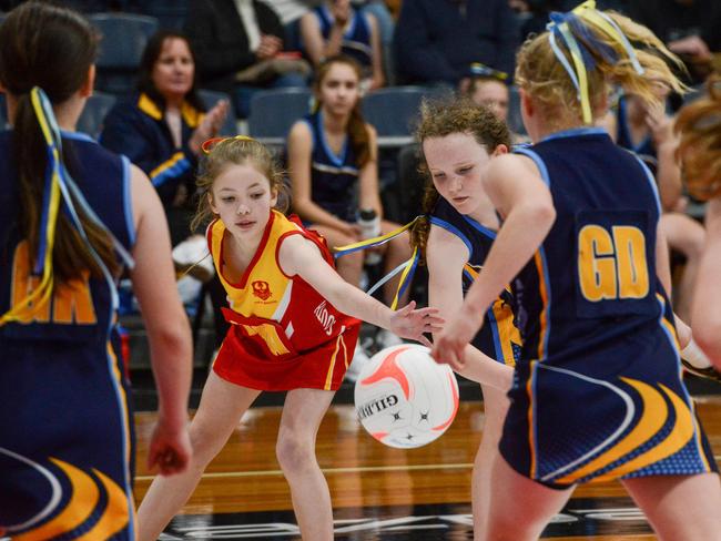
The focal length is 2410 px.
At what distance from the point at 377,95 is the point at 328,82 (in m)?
1.90

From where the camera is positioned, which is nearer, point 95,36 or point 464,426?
point 95,36

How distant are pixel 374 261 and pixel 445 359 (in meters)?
10.1

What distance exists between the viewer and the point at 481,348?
7.80 meters

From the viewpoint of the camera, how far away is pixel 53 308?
487 centimetres

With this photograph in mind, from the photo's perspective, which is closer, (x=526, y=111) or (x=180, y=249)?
(x=526, y=111)

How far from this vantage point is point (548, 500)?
5.40 m

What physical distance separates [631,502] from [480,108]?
2.66m

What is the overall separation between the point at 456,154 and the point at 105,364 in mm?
2482

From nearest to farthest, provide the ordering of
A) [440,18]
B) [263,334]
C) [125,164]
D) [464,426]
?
[125,164] → [263,334] → [464,426] → [440,18]

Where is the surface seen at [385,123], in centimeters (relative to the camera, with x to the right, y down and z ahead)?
(18, -104, 1714)

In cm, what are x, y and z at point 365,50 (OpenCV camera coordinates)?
(4, -165, 1814)

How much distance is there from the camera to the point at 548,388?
5272 mm

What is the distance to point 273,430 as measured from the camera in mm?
12638

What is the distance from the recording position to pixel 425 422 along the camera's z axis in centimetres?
747

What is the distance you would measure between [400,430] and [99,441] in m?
2.71

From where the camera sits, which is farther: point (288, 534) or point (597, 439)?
point (288, 534)

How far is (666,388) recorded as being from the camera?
5276 millimetres

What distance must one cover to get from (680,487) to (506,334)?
2.52 meters

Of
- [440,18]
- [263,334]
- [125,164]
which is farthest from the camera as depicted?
[440,18]

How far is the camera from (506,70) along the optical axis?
58.5 feet

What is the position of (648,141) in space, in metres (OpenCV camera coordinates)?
(1.83, -0.82, 15.35)

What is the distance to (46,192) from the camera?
192 inches
